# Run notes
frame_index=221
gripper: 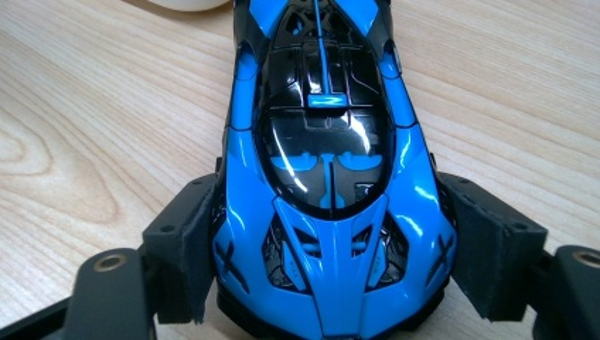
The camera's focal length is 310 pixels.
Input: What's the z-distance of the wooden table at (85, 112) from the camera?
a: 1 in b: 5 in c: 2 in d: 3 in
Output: b
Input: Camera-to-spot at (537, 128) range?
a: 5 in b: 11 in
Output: a
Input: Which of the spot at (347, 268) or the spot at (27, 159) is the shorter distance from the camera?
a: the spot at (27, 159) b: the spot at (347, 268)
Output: b
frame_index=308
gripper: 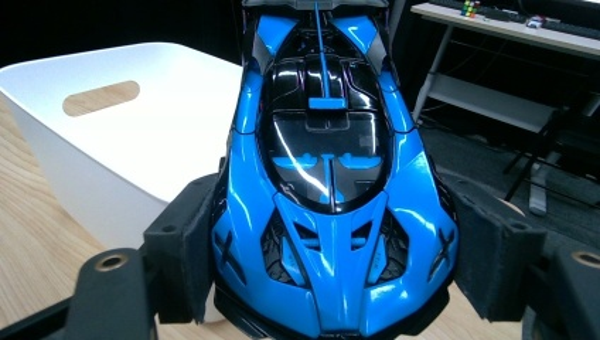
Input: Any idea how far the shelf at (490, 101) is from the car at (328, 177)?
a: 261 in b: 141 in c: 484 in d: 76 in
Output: d
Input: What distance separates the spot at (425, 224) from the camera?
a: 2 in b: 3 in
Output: b
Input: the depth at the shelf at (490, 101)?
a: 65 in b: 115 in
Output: a
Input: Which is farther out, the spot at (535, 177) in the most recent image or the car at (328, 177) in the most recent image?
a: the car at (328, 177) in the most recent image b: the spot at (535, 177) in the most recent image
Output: b
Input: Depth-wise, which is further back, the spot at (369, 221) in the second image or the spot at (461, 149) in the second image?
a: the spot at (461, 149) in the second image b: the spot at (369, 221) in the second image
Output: a
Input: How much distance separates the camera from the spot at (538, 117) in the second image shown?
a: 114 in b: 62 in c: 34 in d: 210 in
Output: b
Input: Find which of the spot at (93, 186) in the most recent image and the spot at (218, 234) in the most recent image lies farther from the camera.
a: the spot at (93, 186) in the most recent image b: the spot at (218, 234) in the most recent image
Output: a
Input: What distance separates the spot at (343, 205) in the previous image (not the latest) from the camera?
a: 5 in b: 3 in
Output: b
